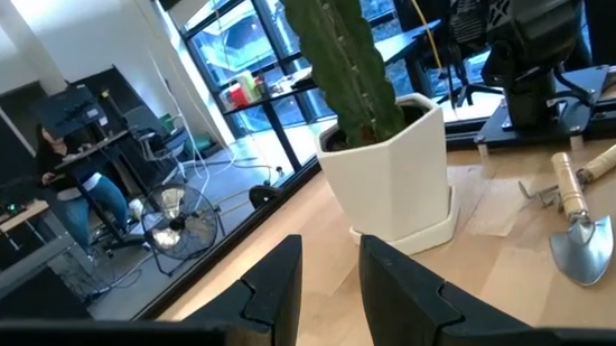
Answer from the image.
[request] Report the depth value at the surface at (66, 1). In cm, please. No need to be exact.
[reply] Roughly 395 cm from the viewpoint.
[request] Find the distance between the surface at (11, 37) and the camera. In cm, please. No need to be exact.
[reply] The camera is 395 cm from the surface at (11, 37).
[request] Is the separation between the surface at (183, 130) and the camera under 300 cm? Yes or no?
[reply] no
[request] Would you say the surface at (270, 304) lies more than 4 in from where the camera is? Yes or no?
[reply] no
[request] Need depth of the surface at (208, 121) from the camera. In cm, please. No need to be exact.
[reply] It's roughly 495 cm from the lens.
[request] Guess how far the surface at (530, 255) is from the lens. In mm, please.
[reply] Maybe 326 mm.
